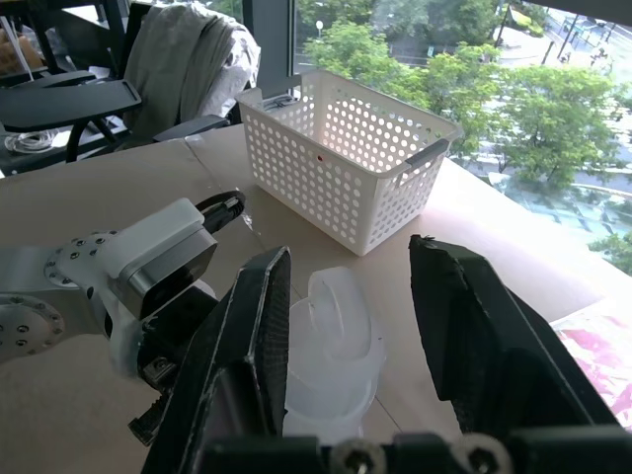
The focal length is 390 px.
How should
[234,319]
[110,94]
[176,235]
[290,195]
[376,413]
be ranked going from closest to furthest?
[234,319] < [176,235] < [376,413] < [290,195] < [110,94]

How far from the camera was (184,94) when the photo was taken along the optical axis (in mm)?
1066

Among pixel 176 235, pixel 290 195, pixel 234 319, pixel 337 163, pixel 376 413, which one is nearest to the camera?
pixel 234 319

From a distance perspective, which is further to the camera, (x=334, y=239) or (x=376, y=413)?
(x=334, y=239)

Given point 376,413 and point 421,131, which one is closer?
point 376,413

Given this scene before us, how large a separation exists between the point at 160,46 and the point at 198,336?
4.053 ft

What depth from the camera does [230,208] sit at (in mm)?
236

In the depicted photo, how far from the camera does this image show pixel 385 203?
44.4cm

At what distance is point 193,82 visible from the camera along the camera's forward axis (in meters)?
1.036

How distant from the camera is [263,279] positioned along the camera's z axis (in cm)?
7.5

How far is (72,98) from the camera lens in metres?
0.914

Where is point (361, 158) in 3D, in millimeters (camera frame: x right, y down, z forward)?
(81, -128, 589)

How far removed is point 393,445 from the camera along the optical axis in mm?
55

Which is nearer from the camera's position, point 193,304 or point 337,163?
point 193,304

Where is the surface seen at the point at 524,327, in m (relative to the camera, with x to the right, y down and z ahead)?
(0.036, 0.014, 0.065)

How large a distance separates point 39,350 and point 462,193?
1.754 feet

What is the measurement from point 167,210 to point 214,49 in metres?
0.934

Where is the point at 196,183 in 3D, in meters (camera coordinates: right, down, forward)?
(-0.170, -0.090, 0.588)

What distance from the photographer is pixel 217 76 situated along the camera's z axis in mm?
959

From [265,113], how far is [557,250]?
0.407 m

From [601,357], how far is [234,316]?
0.441 metres

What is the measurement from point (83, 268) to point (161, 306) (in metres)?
0.055

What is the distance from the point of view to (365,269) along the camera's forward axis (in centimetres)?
47.2
